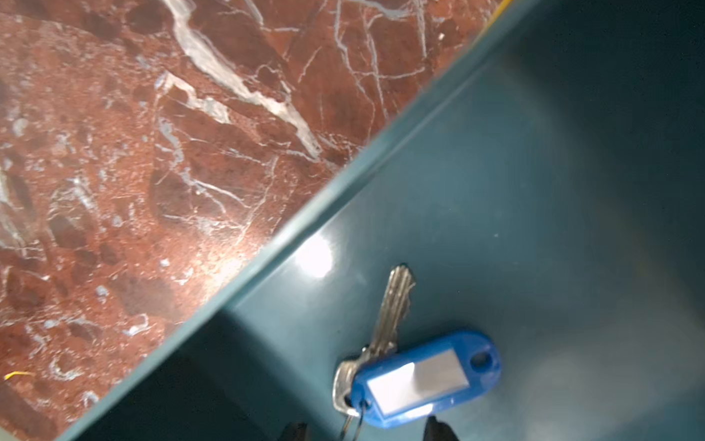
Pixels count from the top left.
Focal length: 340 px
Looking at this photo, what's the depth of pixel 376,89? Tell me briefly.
About 16.2 centimetres from the camera.

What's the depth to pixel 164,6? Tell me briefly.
About 16.3 centimetres from the camera.

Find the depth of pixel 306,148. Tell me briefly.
It's about 16.7 centimetres away.

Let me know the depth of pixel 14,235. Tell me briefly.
Roughly 17.9 centimetres.

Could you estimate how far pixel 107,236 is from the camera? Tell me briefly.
Estimated at 17.7 centimetres.

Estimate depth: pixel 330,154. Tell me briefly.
It's about 16.7 centimetres away.

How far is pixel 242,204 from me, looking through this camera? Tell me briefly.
Its depth is about 17.2 centimetres.

